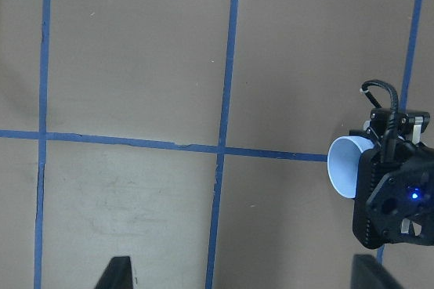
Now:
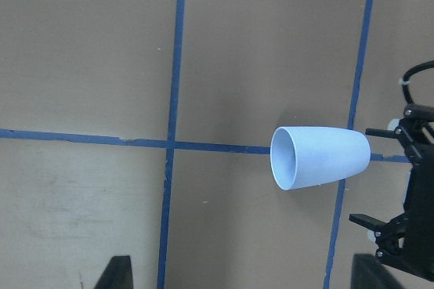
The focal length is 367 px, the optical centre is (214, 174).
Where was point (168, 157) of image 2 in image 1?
[218, 161]
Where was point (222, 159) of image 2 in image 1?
[270, 164]
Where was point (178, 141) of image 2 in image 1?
[228, 147]
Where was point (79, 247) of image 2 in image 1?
[135, 244]
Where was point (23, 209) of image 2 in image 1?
[87, 207]
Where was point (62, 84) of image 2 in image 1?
[126, 94]
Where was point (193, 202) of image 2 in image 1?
[241, 205]
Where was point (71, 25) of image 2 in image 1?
[136, 42]
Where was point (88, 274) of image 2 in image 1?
[141, 270]
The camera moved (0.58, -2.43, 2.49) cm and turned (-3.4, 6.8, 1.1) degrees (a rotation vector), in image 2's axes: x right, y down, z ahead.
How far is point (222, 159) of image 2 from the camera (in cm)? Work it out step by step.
Match in image 1: (270, 164)
Lens distortion: small
Corrected for the turn = (270, 164) rotated by (3.4, -6.8, -1.1) degrees = (226, 142)
Disparity in y = 142 - 159 = -17 px
Pixels from centre = 142 - 174 = -32 px
Depth = (focal length · move down - pixels from centre · move ahead) / disparity = (367 · (-2.43) - (-32) · 2.49) / (-17) = (-891.81 - (-79.68)) / (-17) = -812.13 / (-17) = 47.8 cm
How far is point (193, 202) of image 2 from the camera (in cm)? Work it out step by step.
Match in image 1: (241, 205)
Lens distortion: small
Corrected for the turn = (241, 205) rotated by (3.4, -6.8, -1.1) degrees = (198, 183)
Disparity in y = 183 - 202 = -19 px
Pixels from centre = 183 - 174 = 9 px
Depth = (focal length · move down - pixels from centre · move ahead) / disparity = (367 · (-2.43) - 9 · 2.49) / (-19) = (-891.81 - 22.41) / (-19) = -914.22 / (-19) = 48.1 cm
